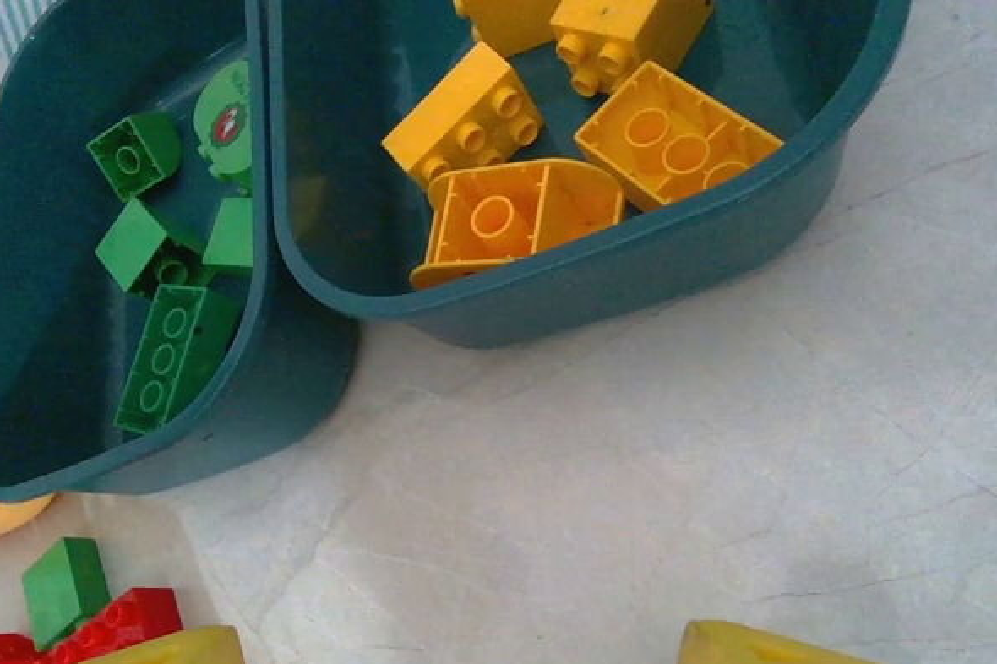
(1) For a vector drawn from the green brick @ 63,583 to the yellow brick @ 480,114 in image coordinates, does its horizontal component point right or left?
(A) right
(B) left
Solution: (A)
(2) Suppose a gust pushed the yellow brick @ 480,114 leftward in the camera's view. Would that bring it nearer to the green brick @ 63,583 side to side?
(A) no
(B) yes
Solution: (B)
